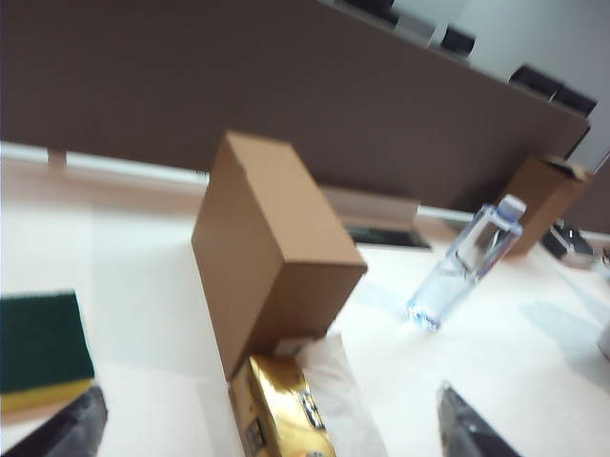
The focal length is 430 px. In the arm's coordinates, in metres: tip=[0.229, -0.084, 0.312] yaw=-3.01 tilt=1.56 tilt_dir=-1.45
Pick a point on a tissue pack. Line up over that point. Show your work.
Tissue pack: at (281, 408)
Spot straight below the gripper: below the picture
Gap right in the picture ≈ 0.069 m
Gap up in the picture ≈ 0.187 m
Picture right, in the arm's axes = (cos(yaw), sin(yaw)) = (cos(-3.01), sin(-3.01)) = (-0.991, -0.131)
Picture up, in the arm's axes = (-sin(yaw), cos(yaw)) = (0.131, -0.991)
Move = gap right × picture right + gap up × picture up = 0.069 × (-0.991, -0.131) + 0.187 × (0.131, -0.991) = (-0.044, -0.194) m
Target = tip + move = (0.229, -0.084) + (-0.044, -0.194) = (0.185, -0.278) m
Distance to move = √((-0.044)² + (-0.194)²) = 0.199 m
Lined up already (within 0.02 m)? 0.199 ≥ 0.02, so no
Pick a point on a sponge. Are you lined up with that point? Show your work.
Sponge: at (38, 347)
Spot straight below the gripper: below the picture
Gap right in the picture ≈ -0.141 m
Gap up in the picture ≈ 0.201 m
Picture right, in the arm's axes = (cos(yaw), sin(yaw)) = (cos(-3.01), sin(-3.01)) = (-0.991, -0.131)
Picture up, in the arm's axes = (-sin(yaw), cos(yaw)) = (0.131, -0.991)
Move = gap right × picture right + gap up × picture up = -0.141 × (-0.991, -0.131) + 0.201 × (0.131, -0.991) = (0.166, -0.181) m
Target = tip + move = (0.229, -0.084) + (0.166, -0.181) = (0.395, -0.265) m
Distance to move = √(0.166² + (-0.181)²) = 0.246 m
Lined up (within 0.02 m)? 0.246 ≥ 0.02, so no
